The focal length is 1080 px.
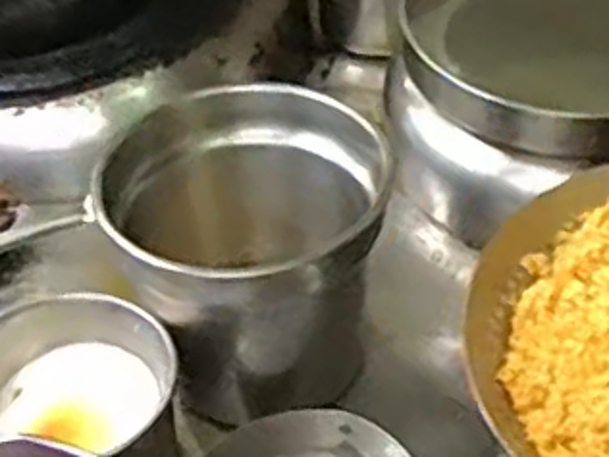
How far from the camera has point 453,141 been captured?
1.12m

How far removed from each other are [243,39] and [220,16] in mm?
35

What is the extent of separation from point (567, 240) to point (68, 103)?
0.68 metres

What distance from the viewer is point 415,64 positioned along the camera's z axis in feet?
3.55

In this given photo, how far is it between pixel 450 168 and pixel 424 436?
11.59 inches

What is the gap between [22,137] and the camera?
1139 mm

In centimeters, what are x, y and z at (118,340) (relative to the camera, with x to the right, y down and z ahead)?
(-15.5, 9.3, 88.4)

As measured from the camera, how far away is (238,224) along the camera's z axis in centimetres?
95.9

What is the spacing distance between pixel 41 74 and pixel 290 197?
0.35m

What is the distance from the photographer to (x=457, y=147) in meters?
1.11

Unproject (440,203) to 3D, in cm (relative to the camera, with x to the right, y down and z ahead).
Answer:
(14.0, -2.6, 112.0)

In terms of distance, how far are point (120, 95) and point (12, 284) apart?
234 mm

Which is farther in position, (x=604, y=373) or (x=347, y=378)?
(x=347, y=378)

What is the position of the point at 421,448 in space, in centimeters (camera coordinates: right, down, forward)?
(10.2, 19.4, 95.2)

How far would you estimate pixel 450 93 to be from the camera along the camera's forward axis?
1040mm

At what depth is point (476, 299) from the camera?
22.57 inches

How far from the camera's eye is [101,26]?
3.677 feet

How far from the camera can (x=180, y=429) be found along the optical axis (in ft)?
2.92

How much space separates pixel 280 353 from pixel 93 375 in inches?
6.25
